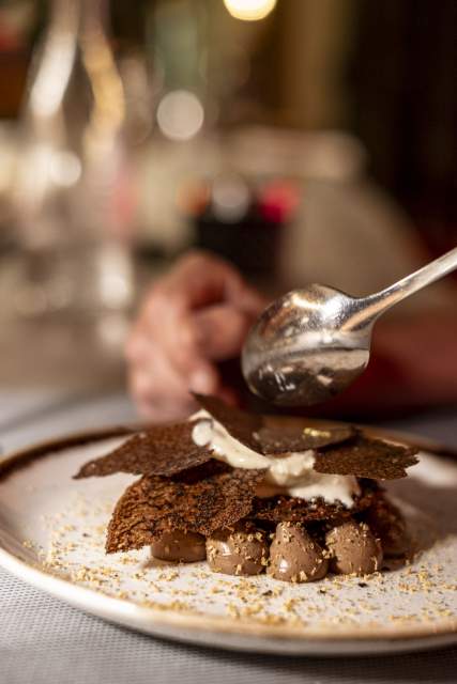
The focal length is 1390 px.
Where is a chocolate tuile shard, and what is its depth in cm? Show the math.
Location: (181, 506)
Edges: (108, 527), (262, 477)
Span in pixels = √((262 − 108)² + (527 − 477)²) = 162 px
Physical span ≈ 5.3 cm
Distance from the camera = focal length × physical span ÷ span in pixels = 1390 × 5.3 ÷ 162 = 45.5 cm
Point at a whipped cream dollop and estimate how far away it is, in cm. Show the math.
Location: (276, 467)
Edges: (193, 431), (353, 501)
Span in pixels = √((353 − 193)² + (501 − 431)²) = 175 px
Physical span ≈ 6.0 cm
Distance from the camera = focal length × physical span ÷ span in pixels = 1390 × 6.0 ÷ 175 = 47.7 cm
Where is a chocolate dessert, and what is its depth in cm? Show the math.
Location: (258, 495)
Edges: (75, 476), (399, 514)
Span in pixels = √((399 − 75)² + (514 − 476)²) = 326 px
Physical span ≈ 11.0 cm
Distance from the camera = focal length × physical span ÷ span in pixels = 1390 × 11.0 ÷ 326 = 46.9 cm
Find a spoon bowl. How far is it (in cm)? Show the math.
Location: (305, 347)
Edges: (250, 388), (356, 308)
Span in pixels = √((356 − 250)² + (388 − 308)²) = 133 px
Physical span ≈ 4.9 cm
Distance from the camera = focal length × physical span ÷ span in pixels = 1390 × 4.9 ÷ 133 = 51.2 cm
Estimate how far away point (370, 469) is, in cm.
46.8
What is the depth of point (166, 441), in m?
0.492
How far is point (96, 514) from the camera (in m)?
0.492
